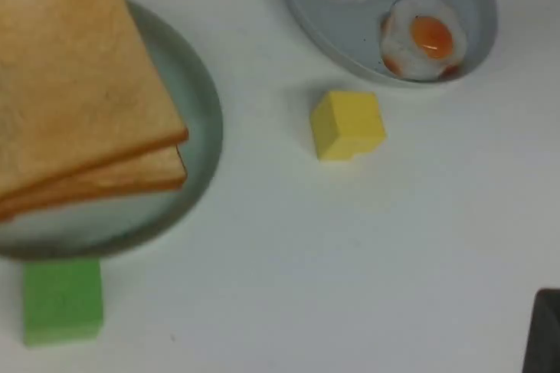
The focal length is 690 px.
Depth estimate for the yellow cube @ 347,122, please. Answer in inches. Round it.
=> Somewhere near 17 inches.
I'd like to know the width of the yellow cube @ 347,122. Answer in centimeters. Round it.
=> Roughly 5 centimeters.
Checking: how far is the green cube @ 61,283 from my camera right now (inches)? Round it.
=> It's roughly 13 inches from the lens.
